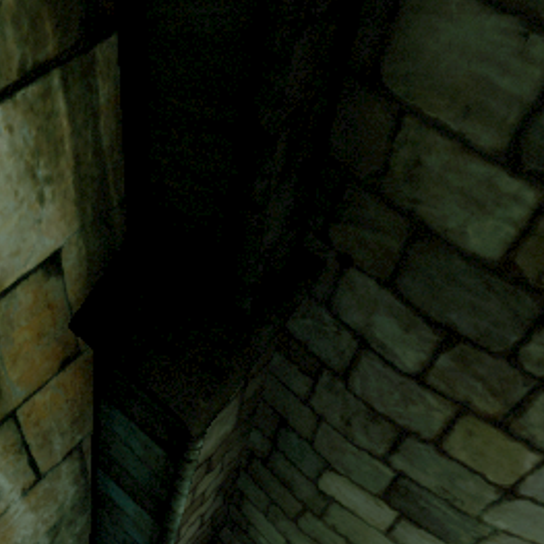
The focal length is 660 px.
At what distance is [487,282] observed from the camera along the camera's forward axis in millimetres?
2389

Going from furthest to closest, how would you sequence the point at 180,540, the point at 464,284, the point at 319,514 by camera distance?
the point at 180,540 > the point at 319,514 > the point at 464,284

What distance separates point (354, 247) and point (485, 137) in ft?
2.53

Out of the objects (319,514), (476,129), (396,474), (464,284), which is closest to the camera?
(476,129)

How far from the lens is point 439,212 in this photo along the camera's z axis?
2344mm

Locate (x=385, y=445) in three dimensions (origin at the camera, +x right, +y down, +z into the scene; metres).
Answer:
(0.54, 0.88, 3.39)

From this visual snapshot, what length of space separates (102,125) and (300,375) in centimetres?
174

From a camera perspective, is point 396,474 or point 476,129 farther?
point 396,474

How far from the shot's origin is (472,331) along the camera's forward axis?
2.58m

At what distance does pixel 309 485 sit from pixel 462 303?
2.19 meters

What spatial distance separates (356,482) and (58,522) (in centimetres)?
224

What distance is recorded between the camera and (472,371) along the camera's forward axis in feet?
8.89

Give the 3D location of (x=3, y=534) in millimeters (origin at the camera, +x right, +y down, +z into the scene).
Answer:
(-1708, 1675, 3855)

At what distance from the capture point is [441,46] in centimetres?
204

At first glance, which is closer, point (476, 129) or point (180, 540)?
point (476, 129)

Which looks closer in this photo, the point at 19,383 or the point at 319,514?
the point at 19,383

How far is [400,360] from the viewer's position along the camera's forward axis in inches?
115

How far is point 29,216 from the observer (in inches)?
95.5

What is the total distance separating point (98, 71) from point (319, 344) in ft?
5.45

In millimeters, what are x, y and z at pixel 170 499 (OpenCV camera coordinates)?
(-605, 1343, 3745)

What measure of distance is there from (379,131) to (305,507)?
2970 millimetres

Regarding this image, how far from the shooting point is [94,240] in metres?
2.89

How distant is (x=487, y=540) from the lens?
11.5 ft
